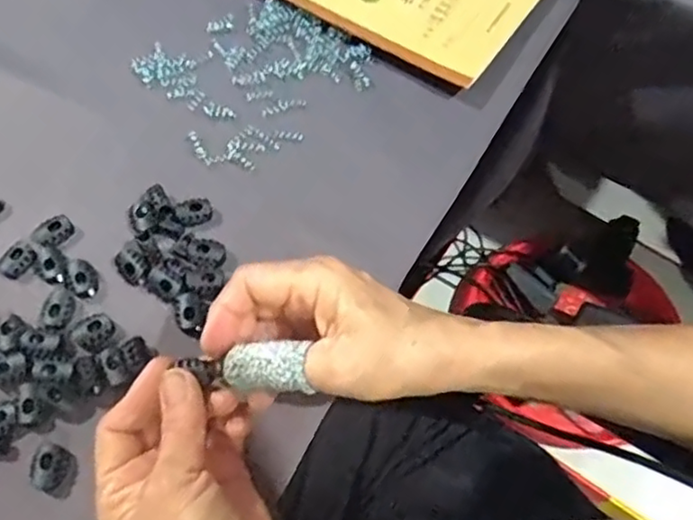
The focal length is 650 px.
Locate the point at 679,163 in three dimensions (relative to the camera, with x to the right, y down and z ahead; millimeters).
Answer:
(309, -91, 621)

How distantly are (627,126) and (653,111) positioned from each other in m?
0.03

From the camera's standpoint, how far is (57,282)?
374 mm

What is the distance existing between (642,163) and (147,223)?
0.48 metres

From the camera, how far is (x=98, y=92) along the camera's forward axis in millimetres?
434

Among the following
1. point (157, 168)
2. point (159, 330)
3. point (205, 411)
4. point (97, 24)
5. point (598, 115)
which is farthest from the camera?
point (598, 115)

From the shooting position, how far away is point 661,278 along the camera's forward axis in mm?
818

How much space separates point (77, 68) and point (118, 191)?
0.342ft

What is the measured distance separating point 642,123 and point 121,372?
502 millimetres

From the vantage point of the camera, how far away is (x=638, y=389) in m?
0.32

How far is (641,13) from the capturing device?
0.50 meters

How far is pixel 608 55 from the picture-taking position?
0.55 meters

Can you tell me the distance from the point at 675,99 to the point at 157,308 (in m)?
0.46

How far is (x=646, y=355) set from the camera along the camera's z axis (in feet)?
1.09

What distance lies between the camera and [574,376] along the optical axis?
32.1 cm

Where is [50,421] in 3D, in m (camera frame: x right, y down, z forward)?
(-0.157, 0.085, 0.343)

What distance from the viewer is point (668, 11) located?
0.48m

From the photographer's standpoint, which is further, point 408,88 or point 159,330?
point 408,88

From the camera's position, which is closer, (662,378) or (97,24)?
(662,378)

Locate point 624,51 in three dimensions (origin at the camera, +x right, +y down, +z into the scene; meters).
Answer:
(0.228, -0.171, 0.541)

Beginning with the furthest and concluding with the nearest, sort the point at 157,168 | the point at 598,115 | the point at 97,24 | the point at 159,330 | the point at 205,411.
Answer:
the point at 598,115, the point at 97,24, the point at 157,168, the point at 159,330, the point at 205,411

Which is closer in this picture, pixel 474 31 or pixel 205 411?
pixel 205 411

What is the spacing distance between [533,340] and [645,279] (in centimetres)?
52.4
